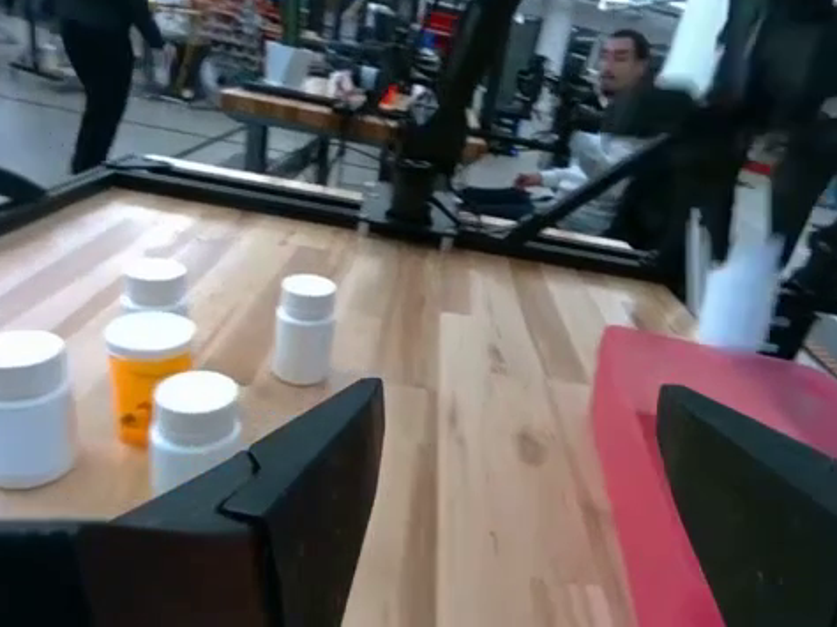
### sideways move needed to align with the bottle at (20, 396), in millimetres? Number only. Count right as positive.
-222

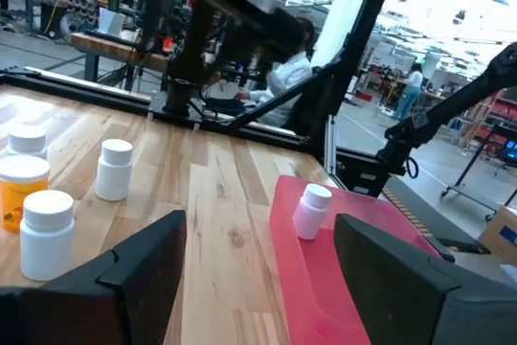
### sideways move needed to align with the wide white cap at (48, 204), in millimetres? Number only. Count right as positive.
-164

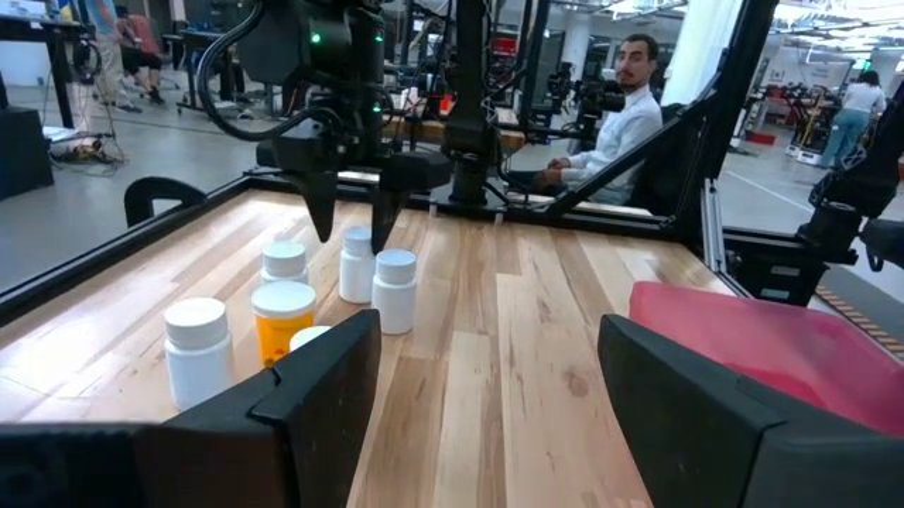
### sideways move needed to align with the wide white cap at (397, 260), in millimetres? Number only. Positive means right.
-62

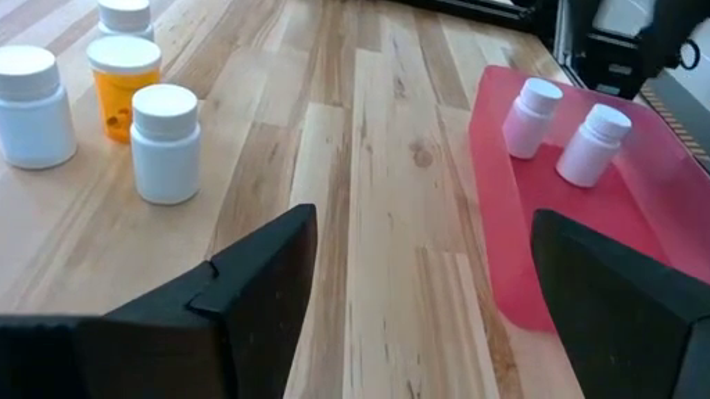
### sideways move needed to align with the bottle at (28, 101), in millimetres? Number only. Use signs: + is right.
-227

